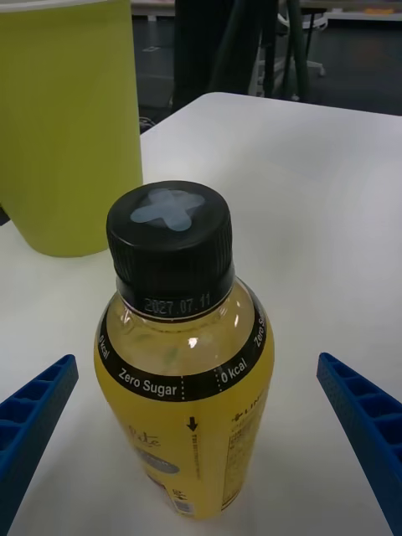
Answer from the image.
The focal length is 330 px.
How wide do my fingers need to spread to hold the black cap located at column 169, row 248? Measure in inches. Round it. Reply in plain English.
For the black cap located at column 169, row 248, the width is 1in.

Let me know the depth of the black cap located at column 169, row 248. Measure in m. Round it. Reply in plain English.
From the lens, the black cap located at column 169, row 248 is about 0.07m away.

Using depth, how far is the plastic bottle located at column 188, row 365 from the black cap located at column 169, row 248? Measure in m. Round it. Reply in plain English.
The distance separating the plastic bottle located at column 188, row 365 and the black cap located at column 169, row 248 is roughly 0.04m.

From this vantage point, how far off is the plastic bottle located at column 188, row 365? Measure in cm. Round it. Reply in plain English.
The range from the camera to the plastic bottle located at column 188, row 365 is 9cm.

